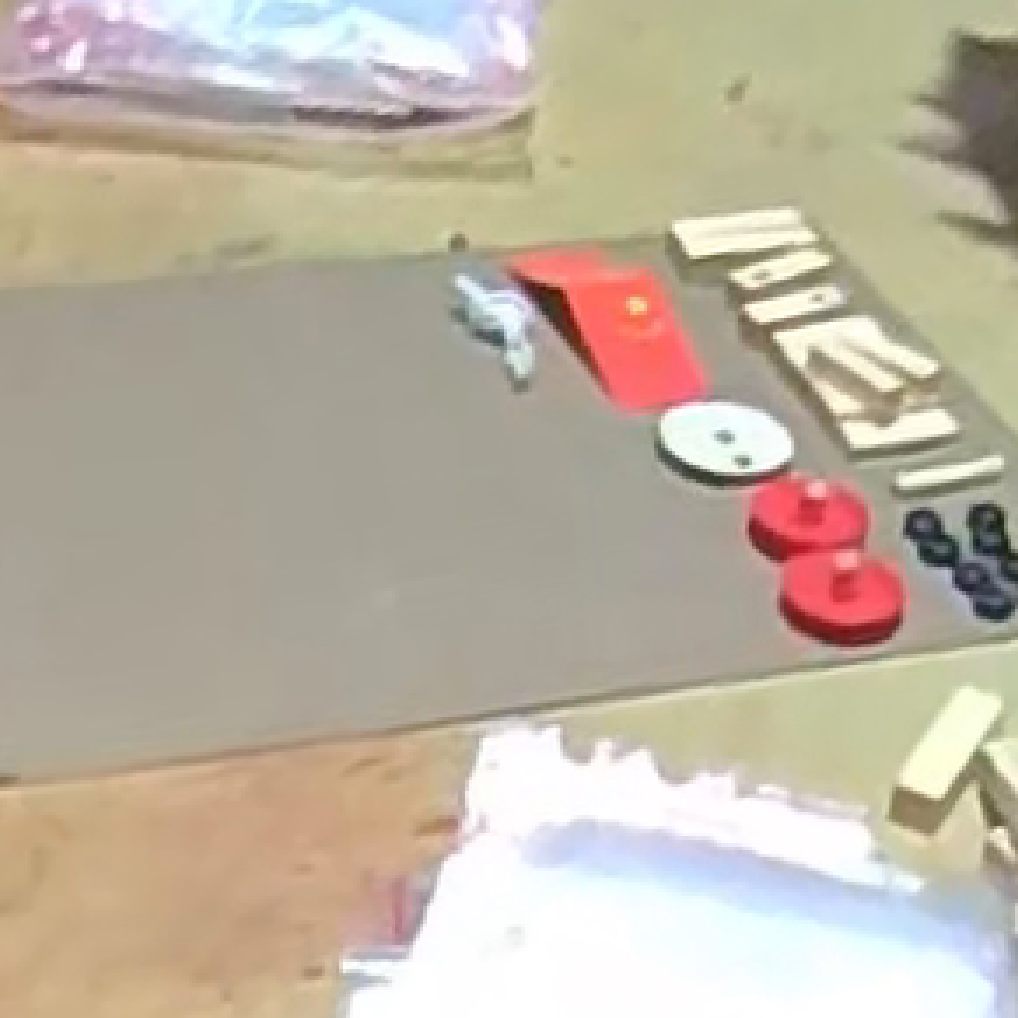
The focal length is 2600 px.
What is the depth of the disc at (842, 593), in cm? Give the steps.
Edges: (777, 600), (907, 600)
Real size ≈ 3.1 cm
Apparent size = 907 − 777 = 130 px
Depth = focal length × real size / apparent size = 2600 × 3.1 / 130 = 62.0 cm
